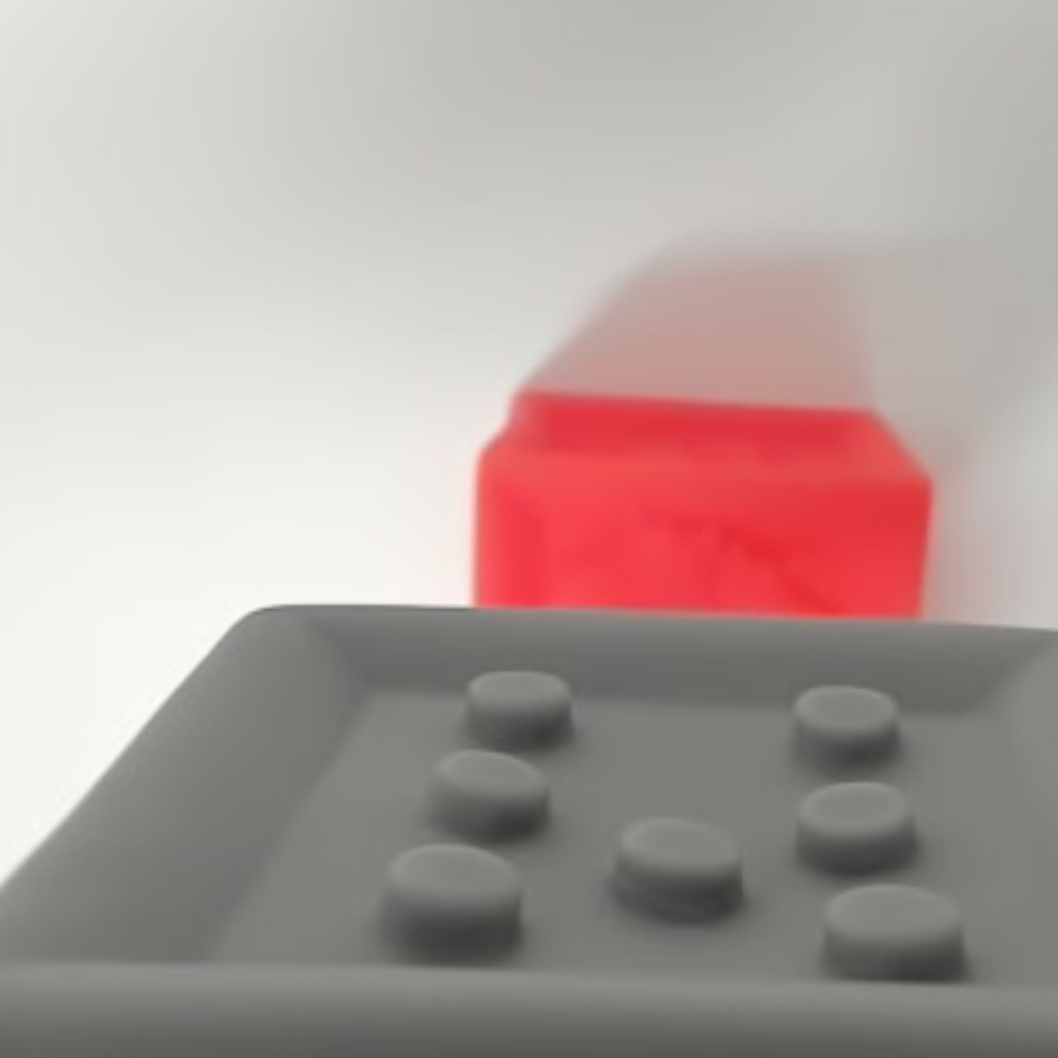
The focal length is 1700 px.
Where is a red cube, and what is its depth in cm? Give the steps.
Location: (616, 498)
Opposite edges: (478, 497), (927, 510)
Apparent size = √((927 - 478)² + (510 - 497)²) = 449 px
Real size ≈ 5.3 cm
Distance = focal length × real size / apparent size = 1700 × 5.3 / 449 = 20.1 cm
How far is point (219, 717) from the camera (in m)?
0.09
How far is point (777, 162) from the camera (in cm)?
23.8
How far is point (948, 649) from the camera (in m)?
0.11
